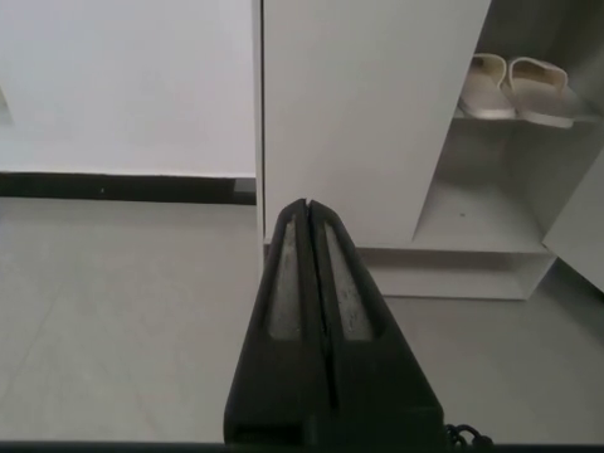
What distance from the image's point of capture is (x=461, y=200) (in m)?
0.872

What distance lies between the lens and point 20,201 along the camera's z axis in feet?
3.318

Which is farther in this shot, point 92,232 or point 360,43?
point 92,232

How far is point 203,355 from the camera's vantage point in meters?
0.750

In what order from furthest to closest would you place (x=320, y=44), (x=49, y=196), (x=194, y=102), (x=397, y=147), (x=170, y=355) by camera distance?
(x=49, y=196) → (x=194, y=102) → (x=170, y=355) → (x=397, y=147) → (x=320, y=44)

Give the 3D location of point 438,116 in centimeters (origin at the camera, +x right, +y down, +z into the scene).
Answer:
(19.1, -15.6, 59.5)

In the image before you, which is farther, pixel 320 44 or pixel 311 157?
pixel 311 157

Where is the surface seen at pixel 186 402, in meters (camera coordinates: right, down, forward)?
(-0.199, 0.302, 0.686)

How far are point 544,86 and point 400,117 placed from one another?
0.289m

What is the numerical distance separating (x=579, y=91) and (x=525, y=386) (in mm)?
527

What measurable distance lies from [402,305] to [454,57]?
50.2cm

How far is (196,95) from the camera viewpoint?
2.854 ft

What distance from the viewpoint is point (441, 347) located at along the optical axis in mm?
803

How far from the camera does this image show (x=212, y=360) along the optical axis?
0.744m

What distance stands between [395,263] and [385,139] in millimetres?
369

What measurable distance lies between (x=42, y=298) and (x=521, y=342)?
3.184ft

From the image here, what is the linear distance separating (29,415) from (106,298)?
24.7 centimetres

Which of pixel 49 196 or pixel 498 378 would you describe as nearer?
pixel 498 378

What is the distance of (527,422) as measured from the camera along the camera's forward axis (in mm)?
713

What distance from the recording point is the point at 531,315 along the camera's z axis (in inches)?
34.40

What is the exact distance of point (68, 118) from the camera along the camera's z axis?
893 mm

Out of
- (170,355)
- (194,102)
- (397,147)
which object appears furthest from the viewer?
(194,102)

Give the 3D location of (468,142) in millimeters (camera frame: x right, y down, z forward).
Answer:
(380, -192, 970)
